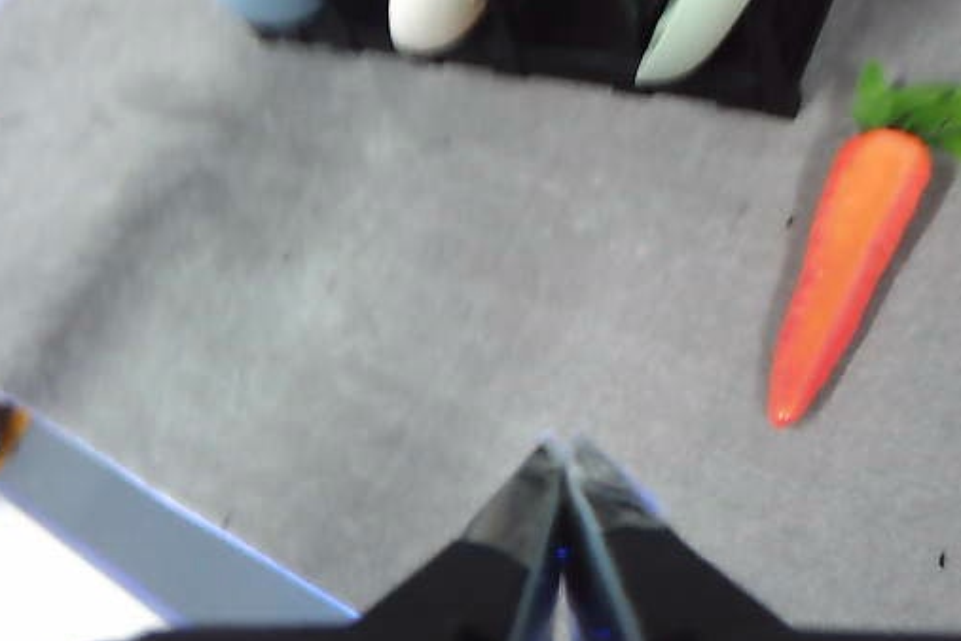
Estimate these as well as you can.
If an object at the centre and the carrot were listed from left to right, would the carrot be listed after or before the centre object?
After.
Should a centred tool travel away from or towards the right side of the frame to grab the carrot?
Towards.
